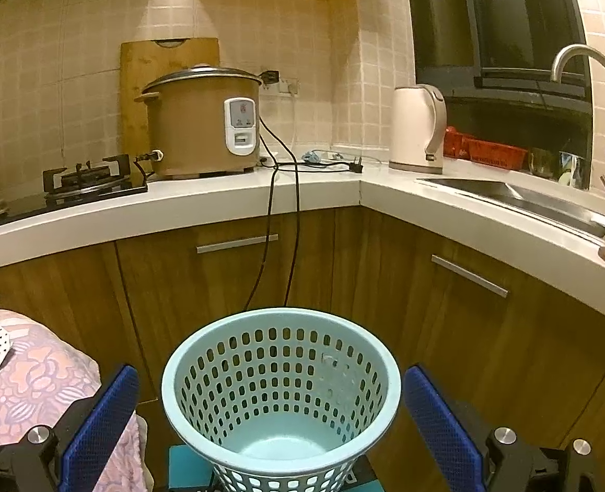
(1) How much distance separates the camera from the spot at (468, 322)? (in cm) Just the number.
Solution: 42.9
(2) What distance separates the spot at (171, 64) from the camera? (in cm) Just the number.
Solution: 83.2
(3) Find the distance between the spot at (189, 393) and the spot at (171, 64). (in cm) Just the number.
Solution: 93.7
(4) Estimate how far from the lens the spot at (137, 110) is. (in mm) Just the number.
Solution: 812
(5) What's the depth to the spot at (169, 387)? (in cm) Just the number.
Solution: 30.1
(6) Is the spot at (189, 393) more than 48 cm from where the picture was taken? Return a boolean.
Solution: False
